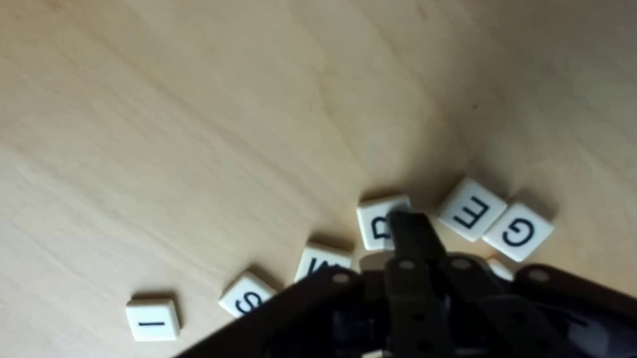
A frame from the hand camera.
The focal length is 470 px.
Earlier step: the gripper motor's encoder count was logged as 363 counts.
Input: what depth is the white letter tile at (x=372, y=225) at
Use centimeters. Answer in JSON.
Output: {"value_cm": 17}
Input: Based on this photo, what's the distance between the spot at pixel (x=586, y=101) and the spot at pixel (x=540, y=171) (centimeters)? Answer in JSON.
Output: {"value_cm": 3}
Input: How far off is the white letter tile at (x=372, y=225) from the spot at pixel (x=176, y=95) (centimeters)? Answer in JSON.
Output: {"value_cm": 8}
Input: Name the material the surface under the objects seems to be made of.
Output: Light-coloured wood
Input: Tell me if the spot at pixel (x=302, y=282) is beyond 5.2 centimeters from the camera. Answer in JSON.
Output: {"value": true}
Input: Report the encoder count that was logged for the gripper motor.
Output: The logged encoder count was 363 counts.
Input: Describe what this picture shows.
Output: Several white letter tiles lie scattered on a light wooden surface, with a dark gripper reaching in from the bottom of the view.
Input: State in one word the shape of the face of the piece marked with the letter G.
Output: Square
